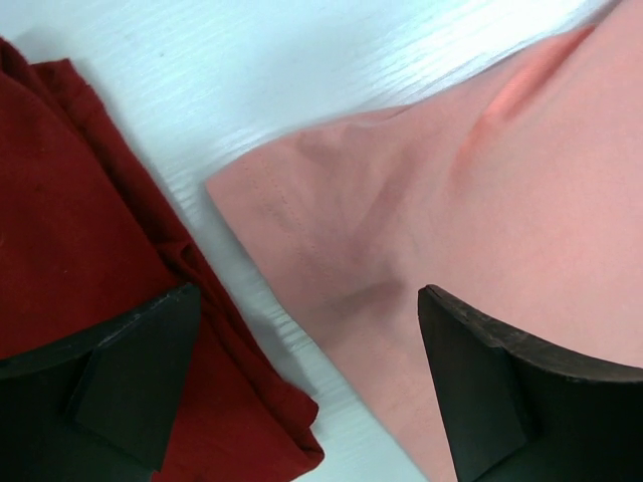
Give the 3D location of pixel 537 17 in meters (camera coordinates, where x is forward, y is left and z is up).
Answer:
(0.151, -0.082, 0.089)

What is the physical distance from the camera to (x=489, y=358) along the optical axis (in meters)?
0.09

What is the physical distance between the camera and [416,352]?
7.39 inches

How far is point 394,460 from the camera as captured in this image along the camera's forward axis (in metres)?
0.21

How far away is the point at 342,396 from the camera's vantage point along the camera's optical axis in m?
0.19

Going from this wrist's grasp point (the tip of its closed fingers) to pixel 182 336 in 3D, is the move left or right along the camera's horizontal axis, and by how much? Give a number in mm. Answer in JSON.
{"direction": "left", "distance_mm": 42}

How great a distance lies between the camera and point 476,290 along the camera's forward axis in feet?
0.59

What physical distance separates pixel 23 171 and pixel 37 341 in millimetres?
61

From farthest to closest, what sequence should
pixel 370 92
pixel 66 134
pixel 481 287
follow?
pixel 481 287
pixel 370 92
pixel 66 134

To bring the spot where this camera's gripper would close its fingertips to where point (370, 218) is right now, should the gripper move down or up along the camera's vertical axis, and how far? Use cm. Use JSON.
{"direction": "up", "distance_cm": 2.8}

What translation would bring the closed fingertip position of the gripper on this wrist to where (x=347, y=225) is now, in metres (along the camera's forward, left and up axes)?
(0.018, -0.016, 0.025)

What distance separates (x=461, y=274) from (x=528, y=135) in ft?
0.21

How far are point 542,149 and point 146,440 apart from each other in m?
0.18

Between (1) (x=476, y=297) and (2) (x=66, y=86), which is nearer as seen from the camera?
(2) (x=66, y=86)

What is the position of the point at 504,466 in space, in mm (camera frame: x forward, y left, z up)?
(80, -37, -45)

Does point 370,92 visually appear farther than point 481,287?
No

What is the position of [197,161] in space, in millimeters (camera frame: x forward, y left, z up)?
(156, 51, 34)

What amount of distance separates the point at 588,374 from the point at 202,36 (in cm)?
15.5

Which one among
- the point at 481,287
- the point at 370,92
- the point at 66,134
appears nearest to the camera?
the point at 66,134

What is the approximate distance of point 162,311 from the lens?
0.12m

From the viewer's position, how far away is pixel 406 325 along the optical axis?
183 millimetres

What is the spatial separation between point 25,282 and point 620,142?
0.24 metres

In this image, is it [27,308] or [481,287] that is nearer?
[27,308]

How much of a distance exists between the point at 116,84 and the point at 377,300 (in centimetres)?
13.7

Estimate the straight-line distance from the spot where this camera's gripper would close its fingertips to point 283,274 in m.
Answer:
0.03

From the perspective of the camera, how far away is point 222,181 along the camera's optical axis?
0.16m

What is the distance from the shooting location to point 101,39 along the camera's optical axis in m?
0.14
